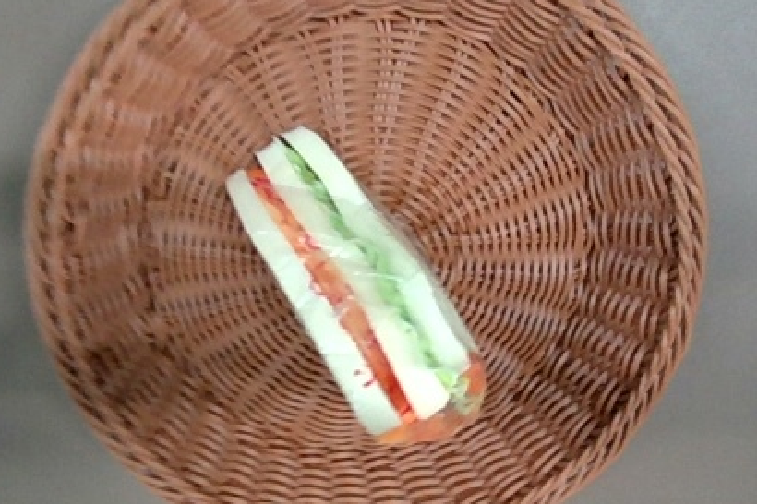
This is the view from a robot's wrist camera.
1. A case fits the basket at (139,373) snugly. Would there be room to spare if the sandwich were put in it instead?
Yes.
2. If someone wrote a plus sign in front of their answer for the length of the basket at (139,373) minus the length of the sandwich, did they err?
No.
